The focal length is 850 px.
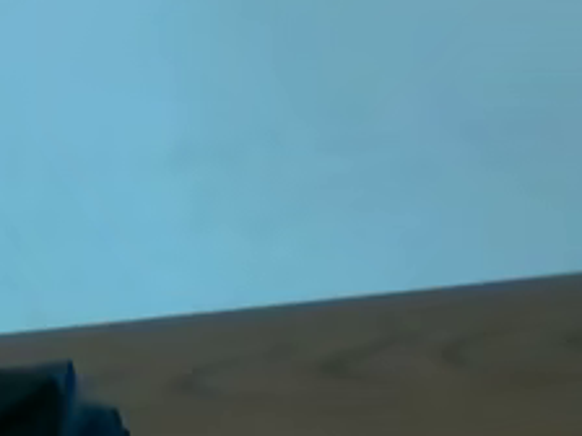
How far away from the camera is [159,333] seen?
0.687m

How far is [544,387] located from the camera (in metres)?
0.626

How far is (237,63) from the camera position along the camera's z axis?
0.642 meters

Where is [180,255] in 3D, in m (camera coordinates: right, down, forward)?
(-0.093, 0.031, 0.692)

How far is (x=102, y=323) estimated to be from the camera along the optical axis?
0.698 metres

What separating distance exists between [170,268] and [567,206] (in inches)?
13.40

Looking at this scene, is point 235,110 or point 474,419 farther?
point 235,110

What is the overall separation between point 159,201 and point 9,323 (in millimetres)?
165

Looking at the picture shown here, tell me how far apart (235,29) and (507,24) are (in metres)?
0.210

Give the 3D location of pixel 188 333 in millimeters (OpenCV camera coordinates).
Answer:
(-86, 95, 688)

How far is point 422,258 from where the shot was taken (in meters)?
0.745

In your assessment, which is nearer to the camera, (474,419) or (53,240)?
(474,419)

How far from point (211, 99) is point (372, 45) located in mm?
128

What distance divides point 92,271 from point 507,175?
13.83 inches

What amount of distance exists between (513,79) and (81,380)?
40.9cm

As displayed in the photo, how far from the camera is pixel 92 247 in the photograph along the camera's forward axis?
2.198 feet

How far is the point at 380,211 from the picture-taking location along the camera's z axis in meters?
0.719

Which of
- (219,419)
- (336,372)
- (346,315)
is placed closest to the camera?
(219,419)

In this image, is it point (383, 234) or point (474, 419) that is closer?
point (474, 419)

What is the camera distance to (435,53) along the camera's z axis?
0.677 m

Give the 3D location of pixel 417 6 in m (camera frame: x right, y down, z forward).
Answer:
(0.090, -0.157, 0.659)

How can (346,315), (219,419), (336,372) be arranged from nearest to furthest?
1. (219,419)
2. (336,372)
3. (346,315)

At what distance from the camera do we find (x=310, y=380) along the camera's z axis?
2.063 feet
